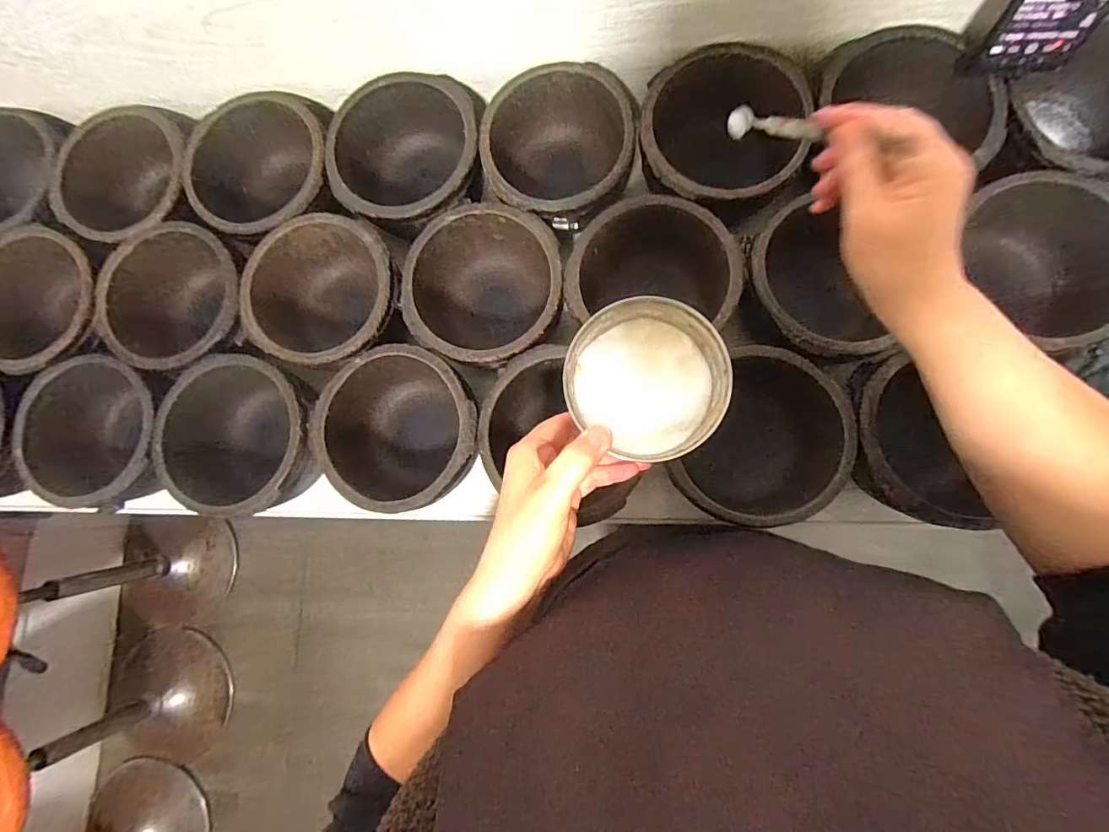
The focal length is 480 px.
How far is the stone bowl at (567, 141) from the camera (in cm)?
48.1
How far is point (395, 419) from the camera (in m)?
0.42
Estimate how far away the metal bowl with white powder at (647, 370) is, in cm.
32.1
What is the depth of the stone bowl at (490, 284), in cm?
48.2
